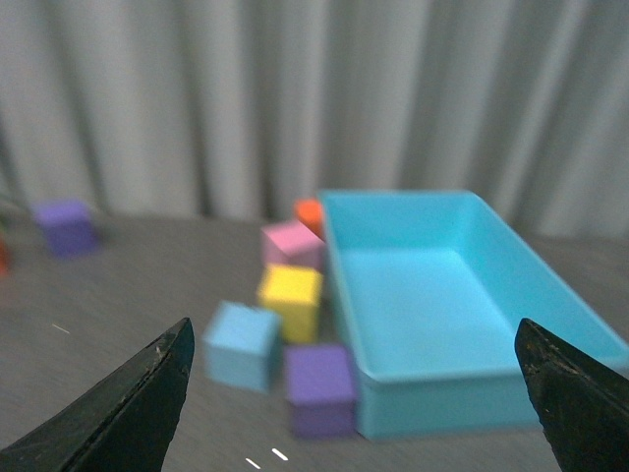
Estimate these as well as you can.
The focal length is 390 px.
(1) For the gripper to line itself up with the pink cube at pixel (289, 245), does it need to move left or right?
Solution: left
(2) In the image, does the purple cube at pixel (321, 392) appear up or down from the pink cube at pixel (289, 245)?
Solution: down
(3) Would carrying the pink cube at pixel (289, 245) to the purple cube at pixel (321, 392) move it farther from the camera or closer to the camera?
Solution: closer
